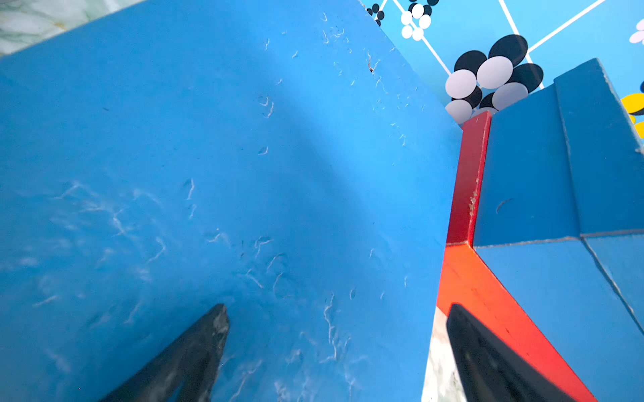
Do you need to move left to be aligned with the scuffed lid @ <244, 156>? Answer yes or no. Yes.
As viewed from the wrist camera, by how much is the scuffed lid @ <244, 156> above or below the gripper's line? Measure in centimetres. Up: 4.4 centimetres.
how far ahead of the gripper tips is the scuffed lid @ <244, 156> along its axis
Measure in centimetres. 6.7 centimetres.
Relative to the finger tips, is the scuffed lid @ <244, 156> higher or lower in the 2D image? Higher.
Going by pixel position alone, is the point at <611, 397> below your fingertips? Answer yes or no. Yes.
